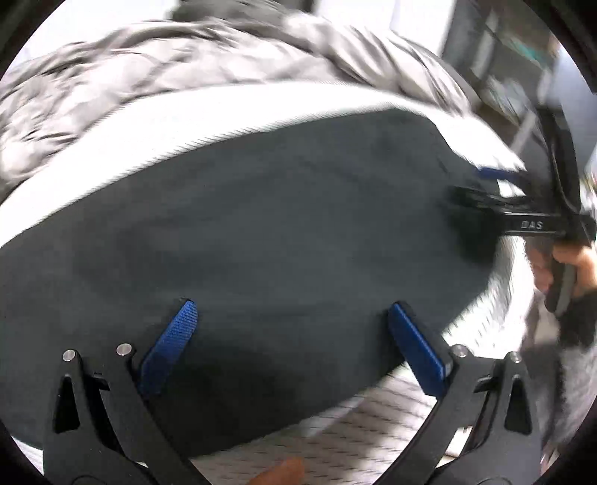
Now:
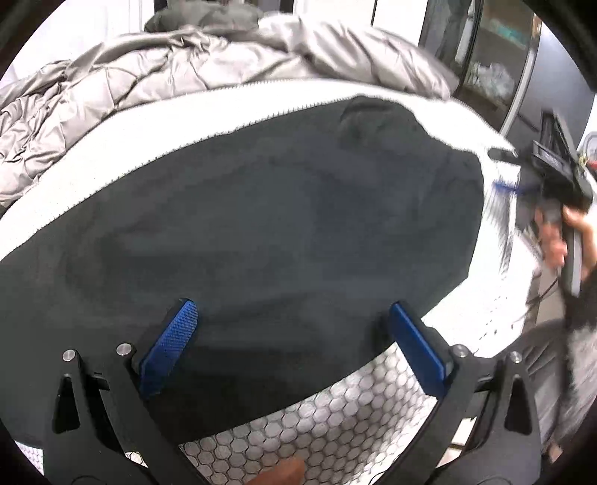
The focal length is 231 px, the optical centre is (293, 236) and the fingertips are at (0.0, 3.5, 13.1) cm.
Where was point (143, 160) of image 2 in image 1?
[170, 151]
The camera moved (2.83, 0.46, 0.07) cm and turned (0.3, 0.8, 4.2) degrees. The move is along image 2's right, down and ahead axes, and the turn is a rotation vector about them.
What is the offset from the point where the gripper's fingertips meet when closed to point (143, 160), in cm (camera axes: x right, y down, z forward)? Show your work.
Match in image 1: (170, 151)
Lens distortion: too large to triangulate
Estimated depth ≈ 24.7 cm
Right of the camera ≈ -19.9 cm
Down from the camera ≈ -10.1 cm
From the fingertips = (right, down, depth) - fingertips = (-19.9, -10.1, 24.7) - (0.0, 3.5, 13.1) = (-19.9, -13.6, 11.6) cm
Between the fingers? no
